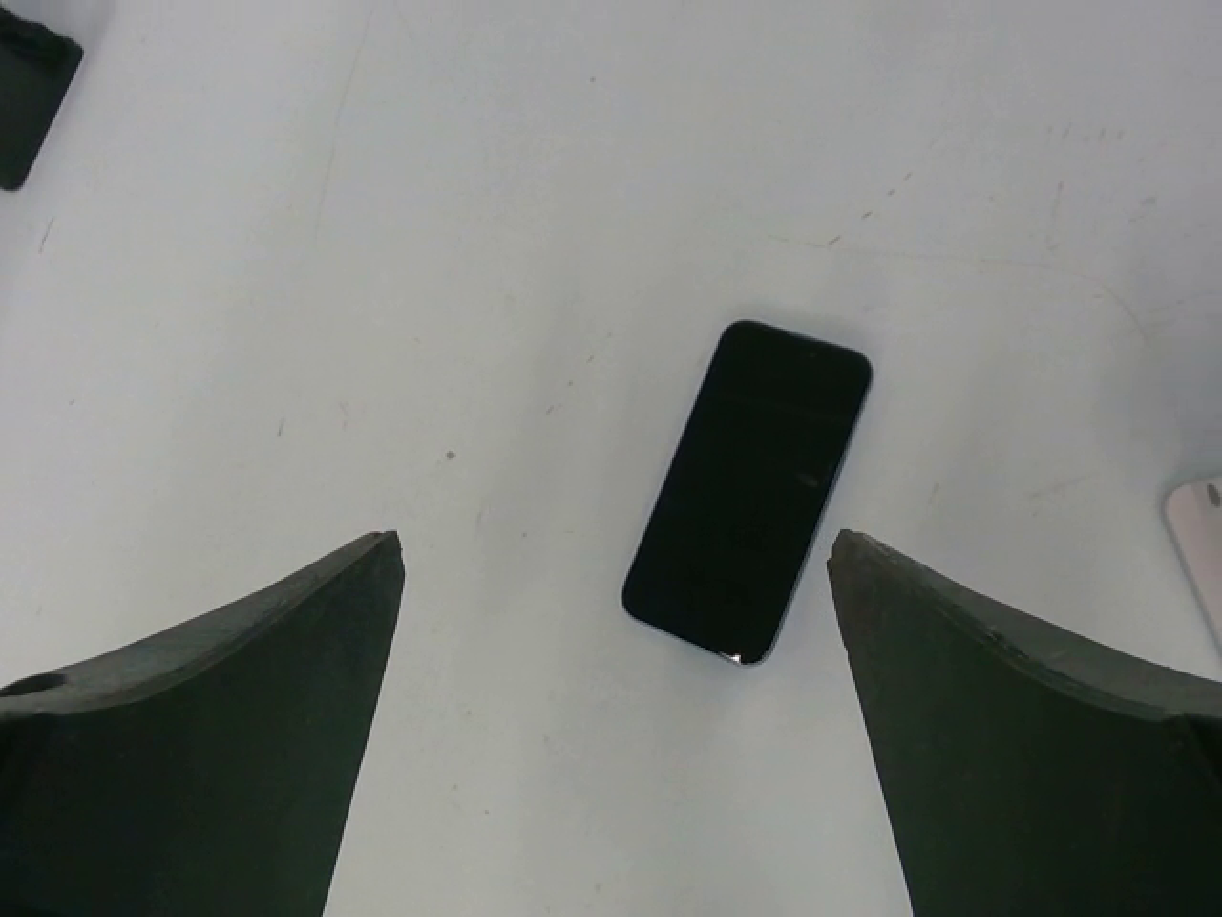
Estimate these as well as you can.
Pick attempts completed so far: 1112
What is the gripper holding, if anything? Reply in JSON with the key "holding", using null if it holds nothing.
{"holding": null}
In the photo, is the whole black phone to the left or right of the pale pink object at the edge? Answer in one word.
Left
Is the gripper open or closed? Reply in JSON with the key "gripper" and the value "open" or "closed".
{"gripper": "open"}
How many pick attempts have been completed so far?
1112 pick attempts
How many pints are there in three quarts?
There are six pints in three quarts.
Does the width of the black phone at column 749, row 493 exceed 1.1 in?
Yes.
